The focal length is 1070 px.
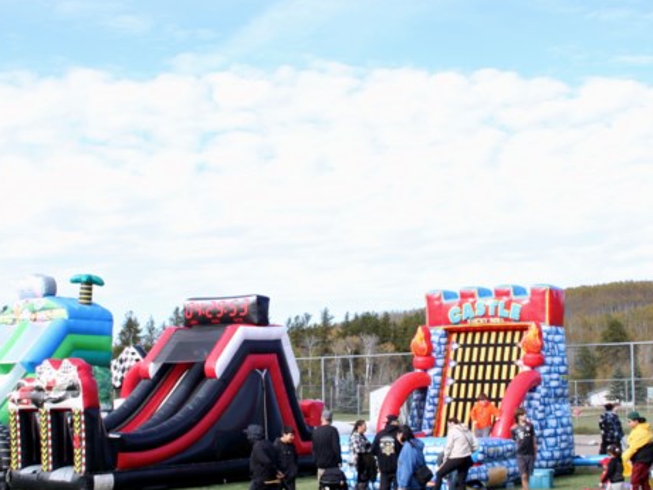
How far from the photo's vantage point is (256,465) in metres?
12.3

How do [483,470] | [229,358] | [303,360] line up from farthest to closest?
[303,360]
[229,358]
[483,470]

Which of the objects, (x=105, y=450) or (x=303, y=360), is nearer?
(x=105, y=450)

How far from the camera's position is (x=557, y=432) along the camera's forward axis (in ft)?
61.0

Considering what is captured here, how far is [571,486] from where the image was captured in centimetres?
1723

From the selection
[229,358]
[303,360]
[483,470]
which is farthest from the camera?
[303,360]

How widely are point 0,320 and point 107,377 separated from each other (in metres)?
2.68

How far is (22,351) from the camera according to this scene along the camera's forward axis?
22204mm

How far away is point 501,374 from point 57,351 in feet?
30.3

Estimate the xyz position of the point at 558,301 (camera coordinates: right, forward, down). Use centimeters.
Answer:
(427, 1980, 105)

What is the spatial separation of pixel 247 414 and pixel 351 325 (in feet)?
134

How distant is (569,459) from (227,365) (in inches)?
251

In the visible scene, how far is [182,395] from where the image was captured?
64.1 ft

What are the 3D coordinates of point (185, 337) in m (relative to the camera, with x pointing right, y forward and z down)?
(-2.73, 20.71, 1.79)

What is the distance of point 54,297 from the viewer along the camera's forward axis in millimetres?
23193

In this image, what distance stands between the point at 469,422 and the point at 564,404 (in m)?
1.71

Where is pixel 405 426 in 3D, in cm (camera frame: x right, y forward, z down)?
(100, 1361, 232)

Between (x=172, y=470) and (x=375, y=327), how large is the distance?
4201 cm

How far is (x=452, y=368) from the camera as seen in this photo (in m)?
19.8

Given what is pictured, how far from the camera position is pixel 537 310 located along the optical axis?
1950cm

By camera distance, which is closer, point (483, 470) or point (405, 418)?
point (483, 470)

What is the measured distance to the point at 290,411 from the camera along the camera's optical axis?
20.8m
